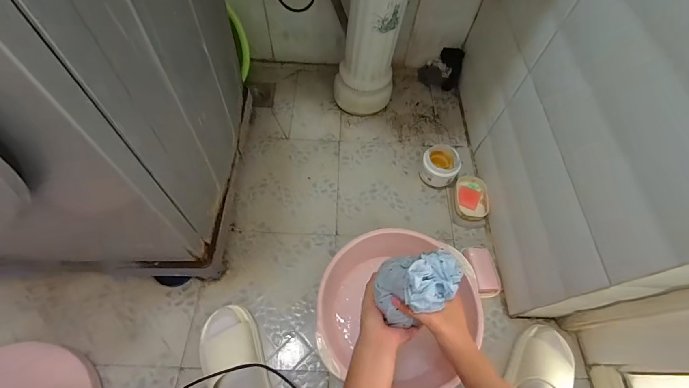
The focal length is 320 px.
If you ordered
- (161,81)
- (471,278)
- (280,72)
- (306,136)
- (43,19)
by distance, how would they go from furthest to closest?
(280,72), (306,136), (471,278), (161,81), (43,19)

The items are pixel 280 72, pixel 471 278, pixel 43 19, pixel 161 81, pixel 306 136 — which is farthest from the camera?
pixel 280 72

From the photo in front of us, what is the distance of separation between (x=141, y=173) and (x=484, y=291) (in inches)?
28.37

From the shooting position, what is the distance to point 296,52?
1074 millimetres

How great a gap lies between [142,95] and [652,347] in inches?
35.91

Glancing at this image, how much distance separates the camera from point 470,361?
0.392 metres

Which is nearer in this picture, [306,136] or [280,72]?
[306,136]

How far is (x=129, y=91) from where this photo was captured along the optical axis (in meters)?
0.359

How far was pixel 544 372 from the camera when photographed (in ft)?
2.028

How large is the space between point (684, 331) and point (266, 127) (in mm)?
1019

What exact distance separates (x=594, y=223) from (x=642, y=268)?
0.301ft

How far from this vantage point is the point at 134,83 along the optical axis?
0.368 m

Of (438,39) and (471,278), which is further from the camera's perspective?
(438,39)

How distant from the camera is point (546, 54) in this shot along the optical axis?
63.7 centimetres

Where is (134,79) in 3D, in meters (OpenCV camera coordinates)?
(-0.244, -0.133, 0.366)

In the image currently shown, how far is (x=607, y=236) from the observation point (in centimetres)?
47.6

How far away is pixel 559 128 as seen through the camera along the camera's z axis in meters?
0.591

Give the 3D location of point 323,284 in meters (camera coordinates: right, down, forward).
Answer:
(-0.041, 0.174, 0.608)

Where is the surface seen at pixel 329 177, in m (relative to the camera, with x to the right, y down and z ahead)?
(-0.042, -0.045, 0.889)

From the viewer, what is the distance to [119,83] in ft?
1.124

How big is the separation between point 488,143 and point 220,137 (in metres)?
0.679

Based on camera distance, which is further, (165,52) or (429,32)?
(429,32)

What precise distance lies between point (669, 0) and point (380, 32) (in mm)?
516
